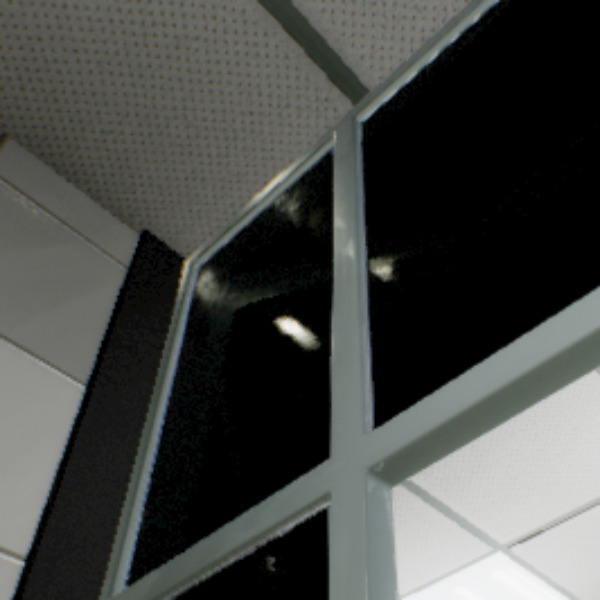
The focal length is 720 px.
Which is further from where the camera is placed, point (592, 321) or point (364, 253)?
point (364, 253)

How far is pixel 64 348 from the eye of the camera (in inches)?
74.6

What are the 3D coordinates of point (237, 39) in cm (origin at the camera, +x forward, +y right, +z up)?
(204, -14, 65)

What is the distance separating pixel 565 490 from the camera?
3085mm

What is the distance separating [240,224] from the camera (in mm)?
2302

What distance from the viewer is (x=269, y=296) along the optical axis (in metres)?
1.85

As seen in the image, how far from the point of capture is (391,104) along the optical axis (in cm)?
201

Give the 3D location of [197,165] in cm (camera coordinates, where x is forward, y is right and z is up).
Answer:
(226, -28, 37)

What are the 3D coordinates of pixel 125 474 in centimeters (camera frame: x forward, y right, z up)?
(173, -40, -42)

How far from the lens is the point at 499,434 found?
2.88 metres

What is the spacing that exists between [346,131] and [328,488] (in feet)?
3.92

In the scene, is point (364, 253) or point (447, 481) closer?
point (364, 253)

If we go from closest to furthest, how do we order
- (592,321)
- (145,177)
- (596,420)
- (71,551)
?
(592,321) < (71,551) < (145,177) < (596,420)

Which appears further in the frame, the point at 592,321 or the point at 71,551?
the point at 71,551

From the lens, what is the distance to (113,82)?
84.0 inches

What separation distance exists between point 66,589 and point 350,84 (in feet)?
4.79

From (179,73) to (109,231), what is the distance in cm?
51

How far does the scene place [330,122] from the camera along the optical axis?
7.06 feet

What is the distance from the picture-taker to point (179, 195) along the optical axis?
7.61ft

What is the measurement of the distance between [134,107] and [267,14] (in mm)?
449

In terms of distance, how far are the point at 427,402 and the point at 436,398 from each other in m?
0.02

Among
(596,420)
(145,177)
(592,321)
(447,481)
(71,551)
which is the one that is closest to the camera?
(592,321)

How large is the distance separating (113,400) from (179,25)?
0.96m
